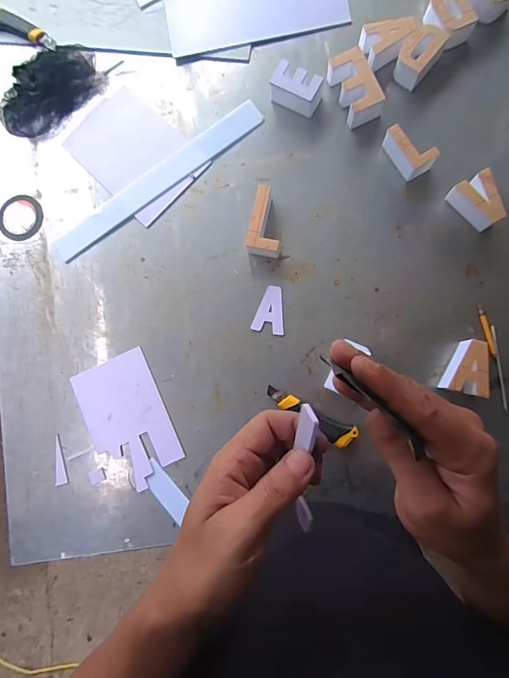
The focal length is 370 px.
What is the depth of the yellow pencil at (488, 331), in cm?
59.6
